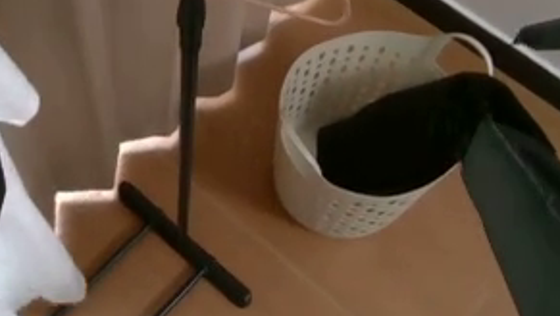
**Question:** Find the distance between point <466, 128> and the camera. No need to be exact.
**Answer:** 1.2 m.

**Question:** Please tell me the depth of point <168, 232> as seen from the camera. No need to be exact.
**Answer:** 1.4 m.

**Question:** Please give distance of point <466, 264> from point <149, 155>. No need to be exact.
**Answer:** 0.8 m.

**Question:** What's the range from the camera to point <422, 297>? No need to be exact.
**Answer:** 1.4 m.

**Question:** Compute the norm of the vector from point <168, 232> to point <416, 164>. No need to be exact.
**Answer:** 0.6 m.

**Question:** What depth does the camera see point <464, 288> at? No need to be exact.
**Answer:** 1.5 m.

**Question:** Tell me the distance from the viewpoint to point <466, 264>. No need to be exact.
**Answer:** 1.5 m.

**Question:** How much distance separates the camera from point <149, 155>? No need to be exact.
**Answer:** 1.5 m.

